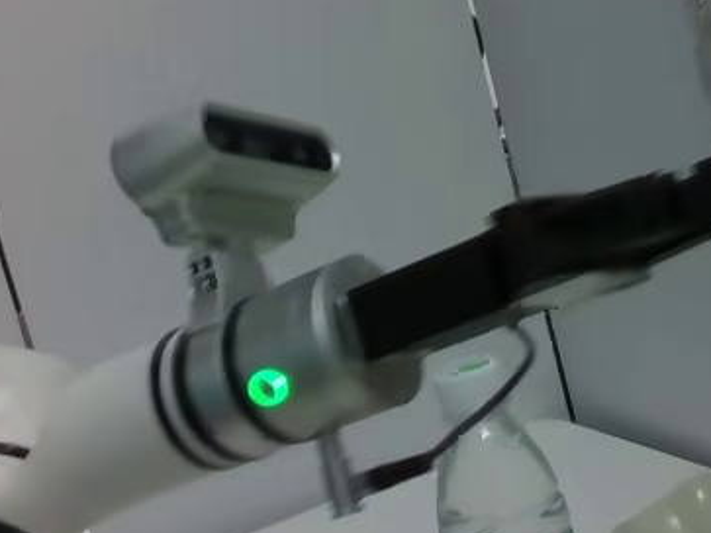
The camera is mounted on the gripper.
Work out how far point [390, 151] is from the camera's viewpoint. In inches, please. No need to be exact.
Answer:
Looks like 37 inches.
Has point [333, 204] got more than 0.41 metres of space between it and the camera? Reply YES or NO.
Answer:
YES
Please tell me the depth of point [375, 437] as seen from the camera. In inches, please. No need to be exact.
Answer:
Looks like 38 inches.
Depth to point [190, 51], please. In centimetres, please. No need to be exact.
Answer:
It's 90 centimetres away.
